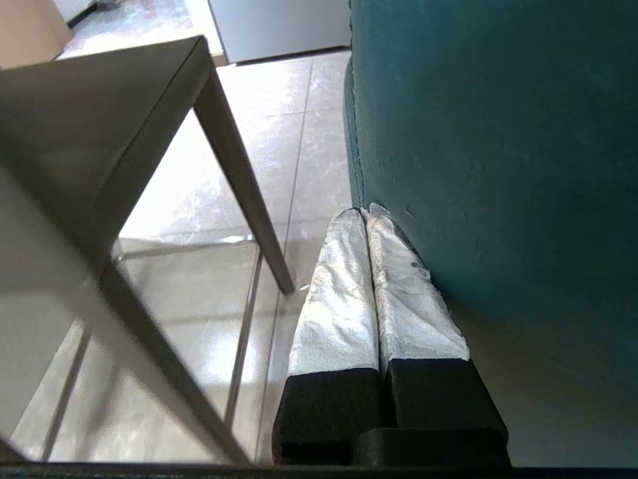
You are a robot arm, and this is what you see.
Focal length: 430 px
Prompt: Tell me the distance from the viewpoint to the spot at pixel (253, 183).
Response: 30.9 in

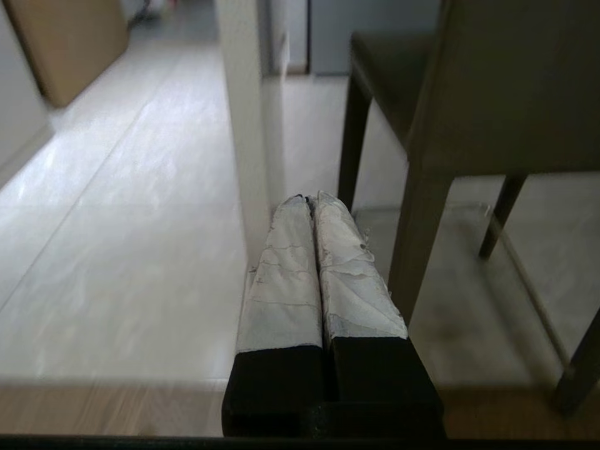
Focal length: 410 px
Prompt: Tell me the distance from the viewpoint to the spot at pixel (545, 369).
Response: 34.8 in

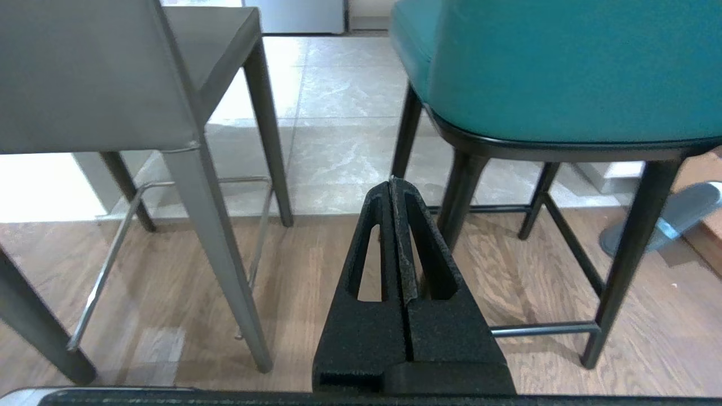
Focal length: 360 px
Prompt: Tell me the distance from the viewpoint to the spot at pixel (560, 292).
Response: 36.5 in

